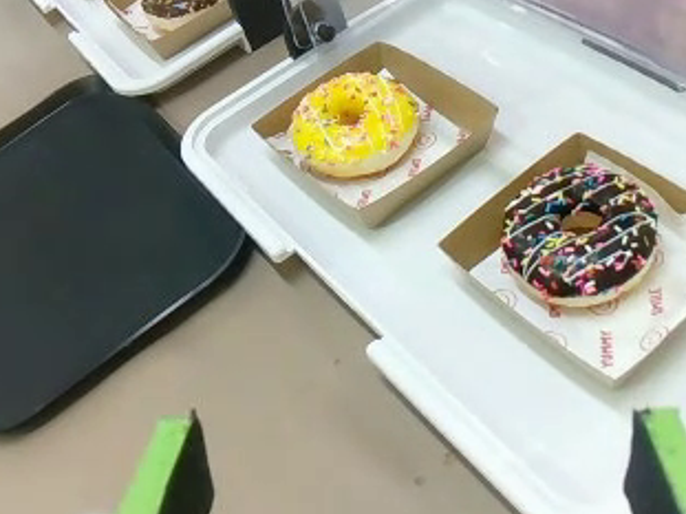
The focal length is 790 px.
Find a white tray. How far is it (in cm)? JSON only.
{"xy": [545, 431], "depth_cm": 39.3}
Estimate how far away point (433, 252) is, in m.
0.506
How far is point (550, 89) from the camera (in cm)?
58.8
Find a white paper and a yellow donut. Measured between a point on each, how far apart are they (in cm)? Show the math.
White paper: at (614, 334), depth ≈ 43.2 cm
Yellow donut: at (354, 124), depth ≈ 56.6 cm
Difference in the image plane ≈ 19.9 cm
Depth difference = 56.6 - 43.2 = 13.4 cm
Straight-line distance = sqrt(difference in the image plane^2 + depth difference^2) = sqrt(19.9^2 + 13.4^2) = 24.0 cm
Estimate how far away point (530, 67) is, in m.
0.612
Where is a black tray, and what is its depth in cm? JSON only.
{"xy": [56, 245], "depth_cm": 60.1}
